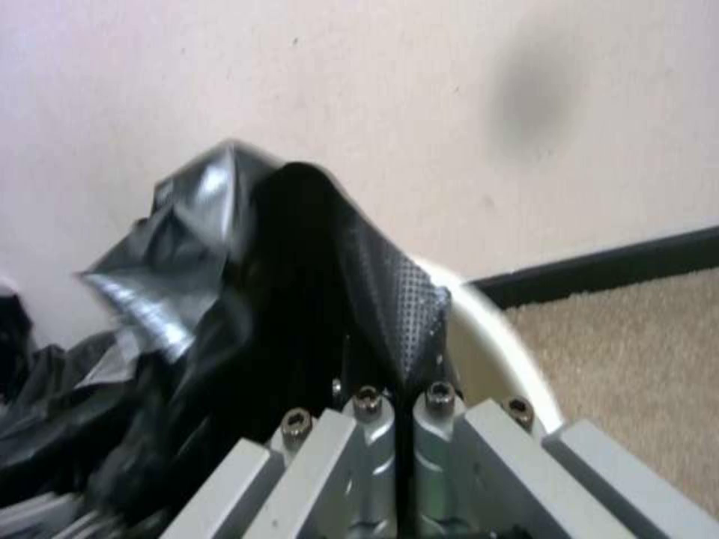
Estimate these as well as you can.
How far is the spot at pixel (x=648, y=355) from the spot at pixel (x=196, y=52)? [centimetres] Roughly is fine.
59 centimetres
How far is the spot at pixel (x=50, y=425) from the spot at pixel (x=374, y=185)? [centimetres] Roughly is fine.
45 centimetres
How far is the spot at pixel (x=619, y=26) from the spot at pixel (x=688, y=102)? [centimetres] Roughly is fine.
12 centimetres
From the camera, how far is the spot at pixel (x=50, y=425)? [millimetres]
439 millimetres
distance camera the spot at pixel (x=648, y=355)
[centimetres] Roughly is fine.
45 centimetres
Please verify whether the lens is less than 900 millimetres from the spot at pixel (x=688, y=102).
yes
